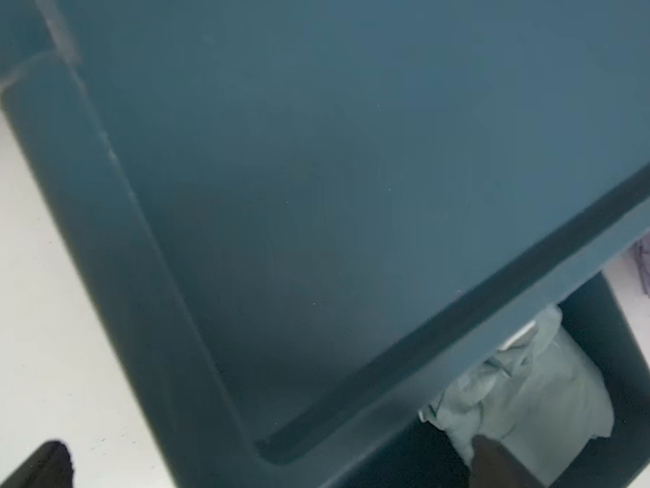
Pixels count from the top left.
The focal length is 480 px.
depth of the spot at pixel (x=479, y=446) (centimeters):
9.9
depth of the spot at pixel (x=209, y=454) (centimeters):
8.5
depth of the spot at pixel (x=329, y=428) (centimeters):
9.3
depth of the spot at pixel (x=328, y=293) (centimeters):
9.7
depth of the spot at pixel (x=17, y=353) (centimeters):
26.9
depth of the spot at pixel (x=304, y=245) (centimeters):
9.6
